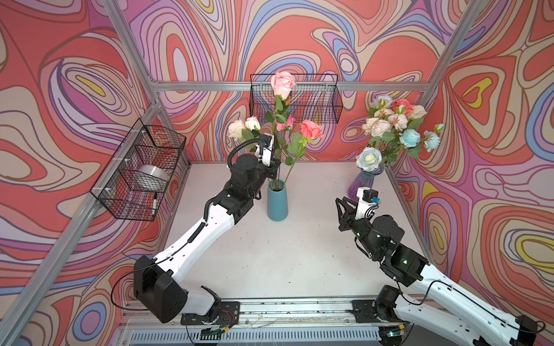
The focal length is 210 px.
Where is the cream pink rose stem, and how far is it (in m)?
(415, 116), 0.832 m
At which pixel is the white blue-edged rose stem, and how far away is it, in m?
(370, 158), 0.720 m
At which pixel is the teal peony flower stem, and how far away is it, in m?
(410, 138), 0.796 m
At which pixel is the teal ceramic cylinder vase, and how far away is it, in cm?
(277, 210), 99.1 cm
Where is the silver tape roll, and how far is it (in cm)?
(157, 178), 71.6 cm
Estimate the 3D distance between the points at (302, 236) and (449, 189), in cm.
61.4
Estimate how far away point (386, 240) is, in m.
0.50
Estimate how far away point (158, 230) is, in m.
0.99
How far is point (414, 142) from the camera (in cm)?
80.0
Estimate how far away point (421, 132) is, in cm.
82.2
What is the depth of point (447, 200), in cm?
84.0
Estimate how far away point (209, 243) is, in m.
0.49
